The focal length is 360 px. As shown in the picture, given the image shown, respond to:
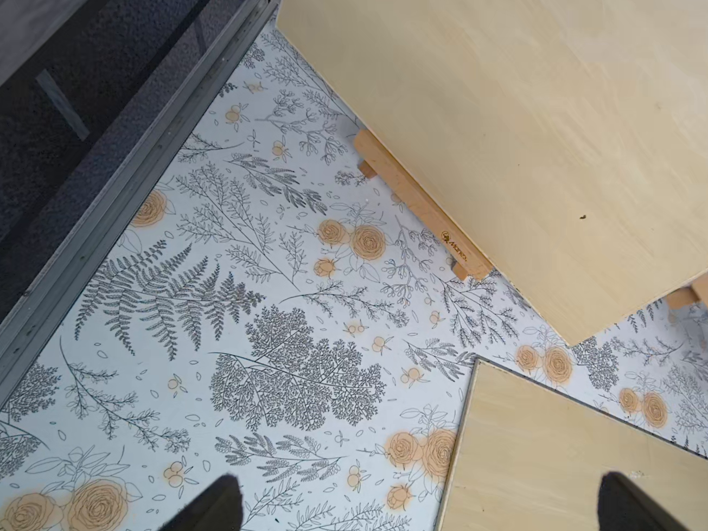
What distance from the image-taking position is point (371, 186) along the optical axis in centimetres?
43.3

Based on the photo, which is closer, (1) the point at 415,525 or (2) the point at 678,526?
(2) the point at 678,526

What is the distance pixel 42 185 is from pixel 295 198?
205 mm

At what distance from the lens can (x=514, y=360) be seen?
15.44 inches

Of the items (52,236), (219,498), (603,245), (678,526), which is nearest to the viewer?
(678,526)

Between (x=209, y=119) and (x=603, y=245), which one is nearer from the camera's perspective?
(x=603, y=245)

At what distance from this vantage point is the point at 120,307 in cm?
35.5

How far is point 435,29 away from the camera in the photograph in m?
0.312

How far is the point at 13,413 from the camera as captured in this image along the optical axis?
32.1 cm

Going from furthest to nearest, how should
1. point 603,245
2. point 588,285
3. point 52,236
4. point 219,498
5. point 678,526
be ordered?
point 52,236 → point 588,285 → point 603,245 → point 219,498 → point 678,526

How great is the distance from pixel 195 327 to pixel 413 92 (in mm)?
286

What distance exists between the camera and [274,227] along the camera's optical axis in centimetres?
39.9

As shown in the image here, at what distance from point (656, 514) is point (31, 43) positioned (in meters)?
0.418

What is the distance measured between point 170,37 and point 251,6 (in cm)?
15.8

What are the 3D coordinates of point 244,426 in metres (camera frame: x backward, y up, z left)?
(-0.336, -0.132, 0.092)

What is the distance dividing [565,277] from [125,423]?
1.313 feet

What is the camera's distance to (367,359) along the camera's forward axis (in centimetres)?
36.9

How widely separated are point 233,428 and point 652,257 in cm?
38.6

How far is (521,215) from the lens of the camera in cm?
32.7

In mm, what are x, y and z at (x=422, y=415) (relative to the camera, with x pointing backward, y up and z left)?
(-359, -142, -71)

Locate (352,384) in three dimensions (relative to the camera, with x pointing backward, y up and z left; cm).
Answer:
(-35.9, -11.0, -0.2)

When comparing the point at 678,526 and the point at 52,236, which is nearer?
the point at 678,526

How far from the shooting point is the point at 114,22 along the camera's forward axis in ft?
1.187
